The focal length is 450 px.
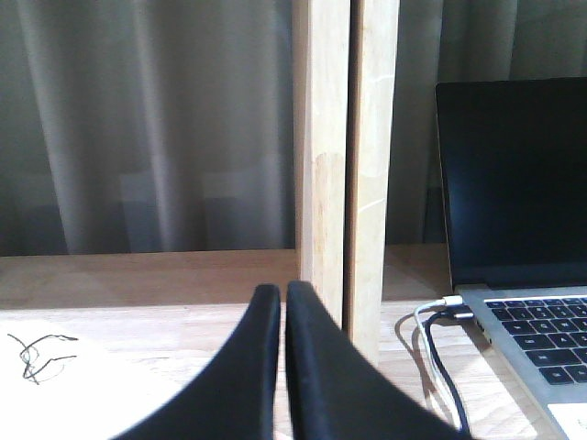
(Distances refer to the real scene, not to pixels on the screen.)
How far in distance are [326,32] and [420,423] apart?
0.194 m

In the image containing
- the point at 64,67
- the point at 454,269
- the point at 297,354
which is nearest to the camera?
the point at 297,354

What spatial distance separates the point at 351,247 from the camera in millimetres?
266

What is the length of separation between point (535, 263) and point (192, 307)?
0.354 meters

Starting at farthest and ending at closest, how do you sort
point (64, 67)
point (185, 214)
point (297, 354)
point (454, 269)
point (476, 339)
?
point (185, 214) > point (64, 67) > point (454, 269) > point (476, 339) > point (297, 354)

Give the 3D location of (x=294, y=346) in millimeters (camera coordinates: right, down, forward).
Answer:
(2, 29, 91)

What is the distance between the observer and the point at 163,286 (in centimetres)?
50.6

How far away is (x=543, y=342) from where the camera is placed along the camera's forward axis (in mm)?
381

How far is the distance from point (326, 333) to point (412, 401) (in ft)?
0.081

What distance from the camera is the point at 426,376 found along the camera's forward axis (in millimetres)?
364

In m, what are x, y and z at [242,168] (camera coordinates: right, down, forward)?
(-0.055, -0.046, 0.615)

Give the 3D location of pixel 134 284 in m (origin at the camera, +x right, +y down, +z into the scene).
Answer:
(-0.166, 0.092, 0.510)

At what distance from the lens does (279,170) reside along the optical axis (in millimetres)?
616

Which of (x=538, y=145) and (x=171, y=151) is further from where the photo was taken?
(x=171, y=151)

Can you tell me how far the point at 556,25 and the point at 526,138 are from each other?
0.660 ft

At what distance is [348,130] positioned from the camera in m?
0.247

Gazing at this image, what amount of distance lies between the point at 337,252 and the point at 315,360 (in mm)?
181

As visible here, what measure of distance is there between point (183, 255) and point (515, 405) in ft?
1.300

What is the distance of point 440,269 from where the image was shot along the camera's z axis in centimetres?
52.8

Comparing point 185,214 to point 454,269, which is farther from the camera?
point 185,214

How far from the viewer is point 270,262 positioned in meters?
0.559

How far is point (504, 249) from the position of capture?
472 mm

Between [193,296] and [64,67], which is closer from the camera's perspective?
[193,296]
